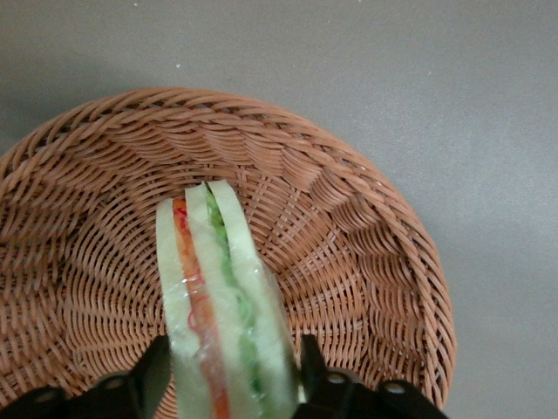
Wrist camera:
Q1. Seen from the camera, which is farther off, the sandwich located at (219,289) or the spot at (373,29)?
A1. spot at (373,29)

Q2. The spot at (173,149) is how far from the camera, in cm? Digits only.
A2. 20.0

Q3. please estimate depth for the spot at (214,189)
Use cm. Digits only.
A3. 19.5

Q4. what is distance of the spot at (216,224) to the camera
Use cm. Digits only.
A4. 17.4

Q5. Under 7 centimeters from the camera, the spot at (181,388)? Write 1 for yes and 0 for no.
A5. 0

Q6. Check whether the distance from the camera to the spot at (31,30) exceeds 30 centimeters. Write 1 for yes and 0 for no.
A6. 0

